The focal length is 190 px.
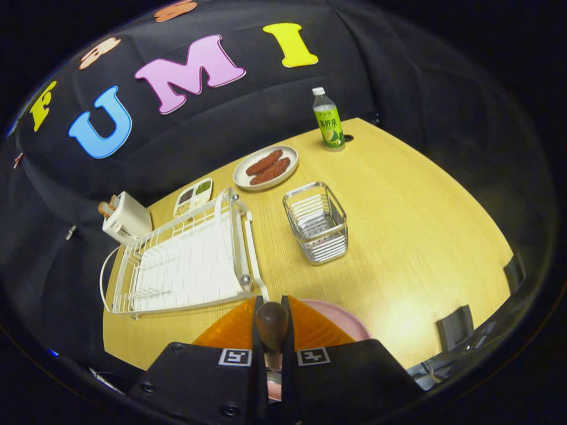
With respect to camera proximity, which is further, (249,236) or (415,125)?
(415,125)

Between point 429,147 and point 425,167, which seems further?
point 429,147

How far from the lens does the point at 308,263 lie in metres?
0.311

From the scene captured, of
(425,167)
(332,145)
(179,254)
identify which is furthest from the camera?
(332,145)

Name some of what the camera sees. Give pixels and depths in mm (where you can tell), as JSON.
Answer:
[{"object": "white dish rack", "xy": [186, 262], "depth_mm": 405}, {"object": "green bottle", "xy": [328, 120], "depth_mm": 419}, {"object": "spoon", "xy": [271, 323]}, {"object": "pink plate", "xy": [343, 321], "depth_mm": 210}, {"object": "wire basket", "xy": [316, 221]}, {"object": "white toaster", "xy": [126, 217], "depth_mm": 460}]

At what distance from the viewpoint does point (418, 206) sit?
0.293 metres

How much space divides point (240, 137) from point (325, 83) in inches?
17.20

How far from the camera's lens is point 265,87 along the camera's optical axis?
21.94 inches

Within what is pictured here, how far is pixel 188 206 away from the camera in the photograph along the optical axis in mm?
552

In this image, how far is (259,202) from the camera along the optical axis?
463 millimetres

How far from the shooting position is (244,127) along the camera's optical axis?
25.55 inches

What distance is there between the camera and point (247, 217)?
431 mm

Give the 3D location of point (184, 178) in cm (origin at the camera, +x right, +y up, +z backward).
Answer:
(-41.0, 16.7, -72.3)

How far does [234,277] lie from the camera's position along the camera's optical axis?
0.726 ft

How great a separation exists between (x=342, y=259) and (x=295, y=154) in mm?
356

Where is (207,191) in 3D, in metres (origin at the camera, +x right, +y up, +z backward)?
(-0.237, 0.077, -0.566)

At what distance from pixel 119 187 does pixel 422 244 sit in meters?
1.057

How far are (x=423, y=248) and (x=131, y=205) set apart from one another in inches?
31.50
